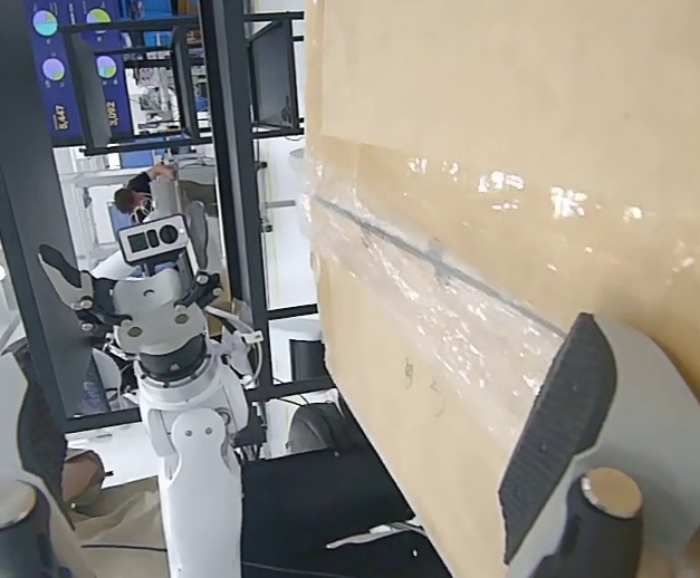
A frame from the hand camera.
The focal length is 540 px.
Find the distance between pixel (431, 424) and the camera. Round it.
about 0.20 meters
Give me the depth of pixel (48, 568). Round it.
about 0.07 meters
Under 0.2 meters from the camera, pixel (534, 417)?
yes
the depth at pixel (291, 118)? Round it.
about 1.69 meters
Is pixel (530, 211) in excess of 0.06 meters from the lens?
yes
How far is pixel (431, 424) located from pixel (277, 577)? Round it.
about 0.79 meters
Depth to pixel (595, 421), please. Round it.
about 0.08 meters
